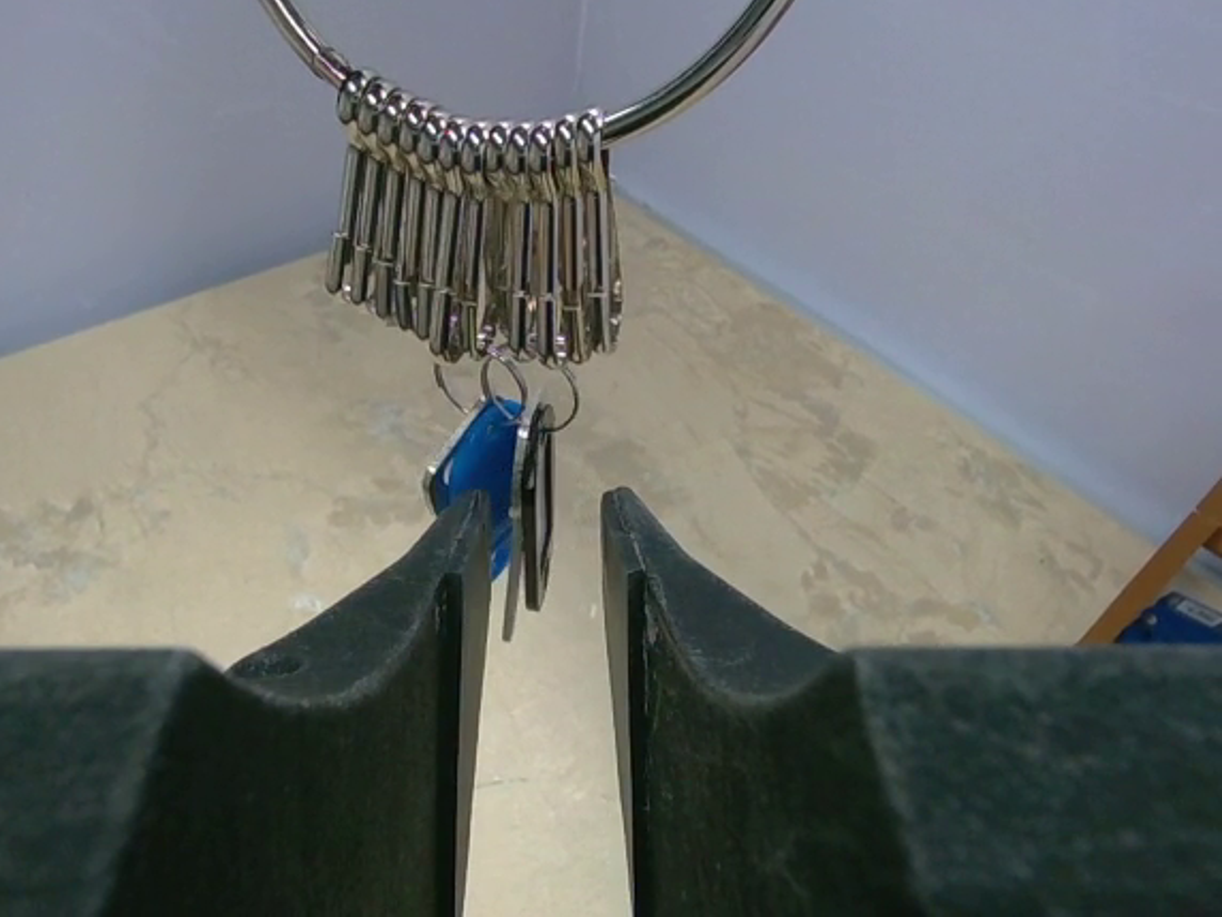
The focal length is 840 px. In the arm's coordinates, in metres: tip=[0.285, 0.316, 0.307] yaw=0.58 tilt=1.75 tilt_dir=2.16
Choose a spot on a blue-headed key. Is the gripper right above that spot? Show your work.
Blue-headed key: at (477, 471)
Where the gripper would land: (546, 504)
Gap right in the picture ≈ -0.013 m
Gap up in the picture ≈ 0.005 m
Picture right, in the arm's axes = (cos(yaw), sin(yaw)) = (cos(0.58), sin(0.58)) = (0.836, 0.548)
Picture up, in the arm's axes = (-sin(yaw), cos(yaw)) = (-0.548, 0.836)
Move = gap right * picture right + gap up * picture up = -0.013 * (0.836, 0.548) + 0.005 * (-0.548, 0.836) = (-0.014, -0.003) m
Goal = tip + move = (0.285, 0.316) + (-0.014, -0.003) = (0.271, 0.313) m
Length of the move = sqrt((-0.014)^2 + (-0.003)^2) = 0.014 m
Lined up (within 0.02 m)? 0.014 < 0.02, so yes
